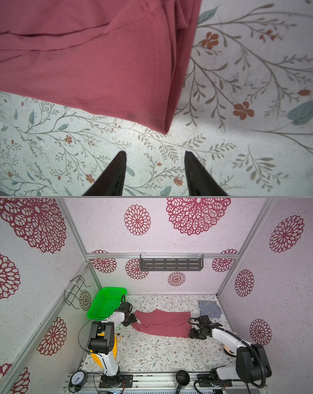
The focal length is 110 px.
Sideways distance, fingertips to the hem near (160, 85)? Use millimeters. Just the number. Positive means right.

8

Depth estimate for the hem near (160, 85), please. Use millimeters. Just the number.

118

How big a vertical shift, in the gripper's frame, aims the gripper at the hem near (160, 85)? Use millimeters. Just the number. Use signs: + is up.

43

